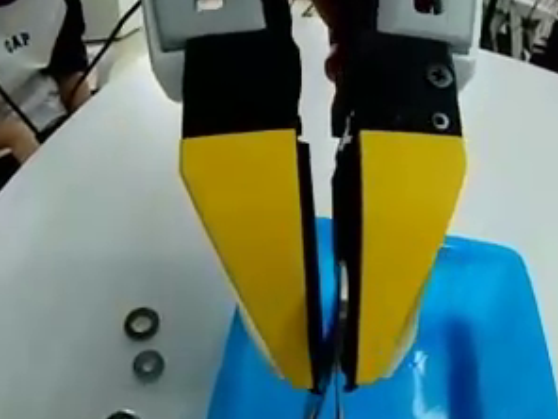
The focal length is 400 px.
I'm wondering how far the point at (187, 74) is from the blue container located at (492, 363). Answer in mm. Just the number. 169
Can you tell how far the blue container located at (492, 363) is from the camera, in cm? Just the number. 15.3
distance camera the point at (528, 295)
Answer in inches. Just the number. 5.6
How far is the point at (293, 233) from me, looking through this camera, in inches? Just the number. 2.6
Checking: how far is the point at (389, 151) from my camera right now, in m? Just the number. 0.068
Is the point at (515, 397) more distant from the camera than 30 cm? No
